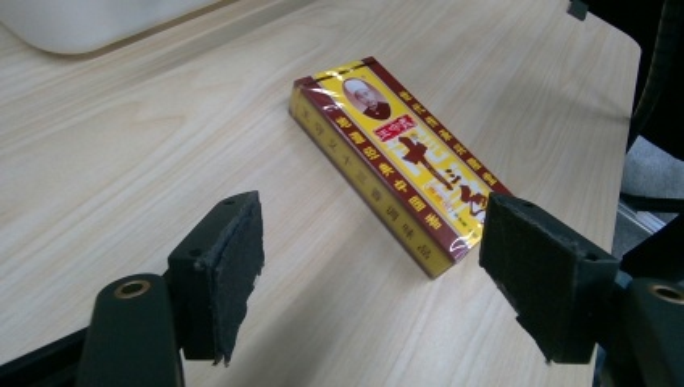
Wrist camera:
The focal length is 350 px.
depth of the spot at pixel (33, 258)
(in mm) 130 mm.
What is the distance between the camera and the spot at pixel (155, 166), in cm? 16.2 cm.
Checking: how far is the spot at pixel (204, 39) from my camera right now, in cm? 21.5 cm.
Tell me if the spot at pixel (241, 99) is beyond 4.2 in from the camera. Yep.
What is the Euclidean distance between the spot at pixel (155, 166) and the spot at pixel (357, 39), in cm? 17.0 cm.
